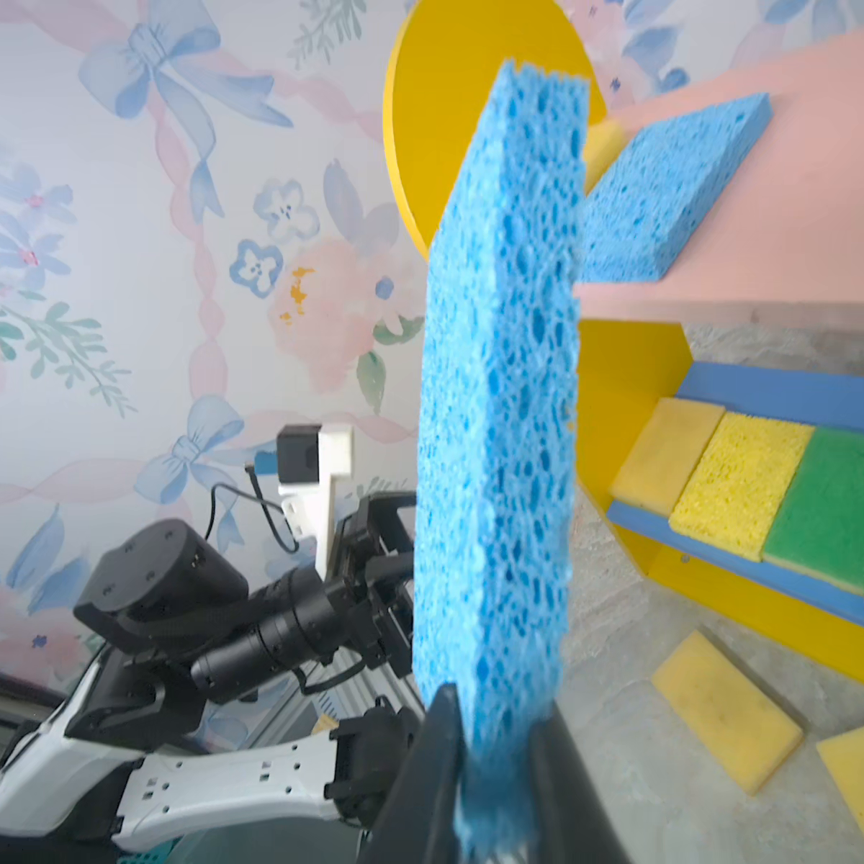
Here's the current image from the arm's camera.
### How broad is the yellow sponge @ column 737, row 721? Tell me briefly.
Just about 6.8 centimeters.

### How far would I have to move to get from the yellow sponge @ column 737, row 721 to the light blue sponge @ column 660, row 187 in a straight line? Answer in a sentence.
That's roughly 42.5 centimeters.

